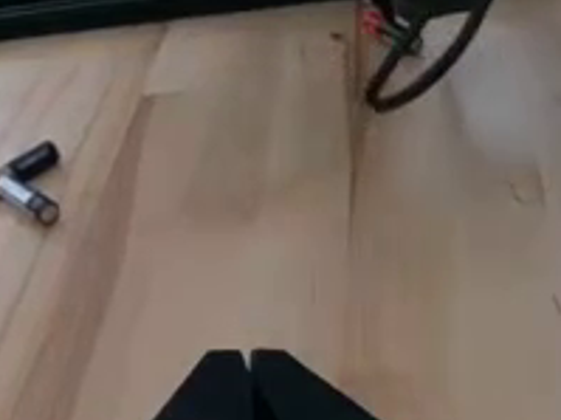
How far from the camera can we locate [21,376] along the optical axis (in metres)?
0.400

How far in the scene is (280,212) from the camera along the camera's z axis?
0.478 metres

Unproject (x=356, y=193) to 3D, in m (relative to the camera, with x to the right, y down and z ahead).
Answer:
(0.037, -0.008, 0.484)

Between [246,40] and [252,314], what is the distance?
0.943 feet

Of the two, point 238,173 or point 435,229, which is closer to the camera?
point 435,229

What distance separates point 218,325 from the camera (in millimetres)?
413

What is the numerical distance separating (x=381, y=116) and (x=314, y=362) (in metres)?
0.199

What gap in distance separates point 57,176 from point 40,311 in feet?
0.407

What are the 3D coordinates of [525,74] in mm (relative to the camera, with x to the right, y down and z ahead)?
(140, -78, 559)

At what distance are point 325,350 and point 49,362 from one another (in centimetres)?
12.5

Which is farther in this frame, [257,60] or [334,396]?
[257,60]

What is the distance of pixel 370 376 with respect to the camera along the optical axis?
14.84 inches

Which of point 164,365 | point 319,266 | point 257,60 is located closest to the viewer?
point 164,365

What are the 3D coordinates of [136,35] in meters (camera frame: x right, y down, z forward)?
(-0.111, -0.132, 0.688)

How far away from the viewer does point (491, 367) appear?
1.224 ft

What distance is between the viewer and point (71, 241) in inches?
18.92

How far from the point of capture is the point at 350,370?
1.250ft

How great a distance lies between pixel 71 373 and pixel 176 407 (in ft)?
1.073

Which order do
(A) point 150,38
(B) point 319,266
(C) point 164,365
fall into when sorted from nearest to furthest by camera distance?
(C) point 164,365 → (B) point 319,266 → (A) point 150,38

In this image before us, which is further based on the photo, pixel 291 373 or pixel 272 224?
pixel 272 224

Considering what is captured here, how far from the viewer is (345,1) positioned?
0.680 meters

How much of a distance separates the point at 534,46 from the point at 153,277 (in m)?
0.289

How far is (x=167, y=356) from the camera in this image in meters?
0.400
